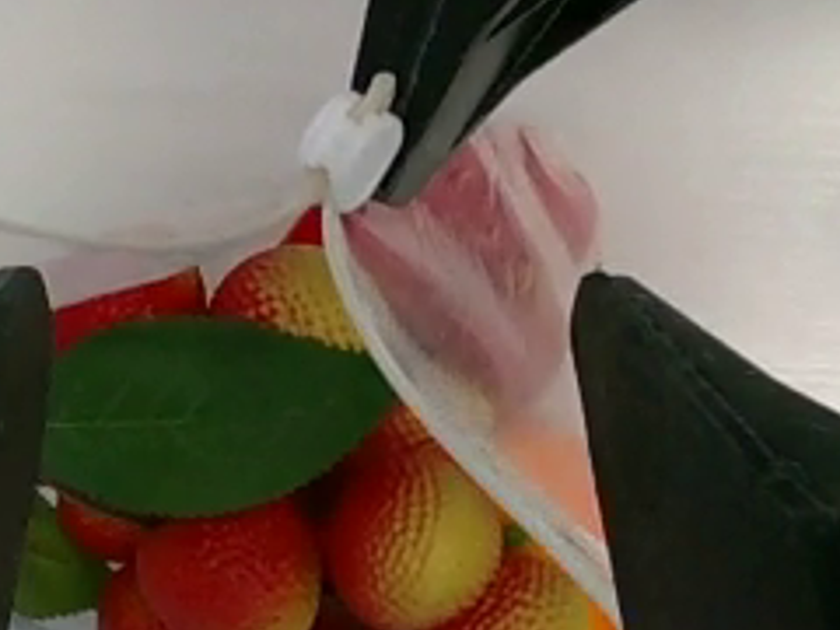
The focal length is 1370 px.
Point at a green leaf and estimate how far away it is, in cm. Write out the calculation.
Position in the image: (176, 414)
Edges: (217, 320), (217, 512)
Apparent size = 512 − 320 = 192 px
Real size ≈ 3.6 cm
Depth = focal length × real size / apparent size = 1370 × 3.6 / 192 = 25.7 cm
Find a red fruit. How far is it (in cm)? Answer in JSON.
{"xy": [232, 582], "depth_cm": 27.0}
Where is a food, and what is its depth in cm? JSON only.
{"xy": [411, 537], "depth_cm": 26.7}
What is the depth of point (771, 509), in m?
0.09
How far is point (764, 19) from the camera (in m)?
0.45
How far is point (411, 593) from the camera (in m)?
0.27
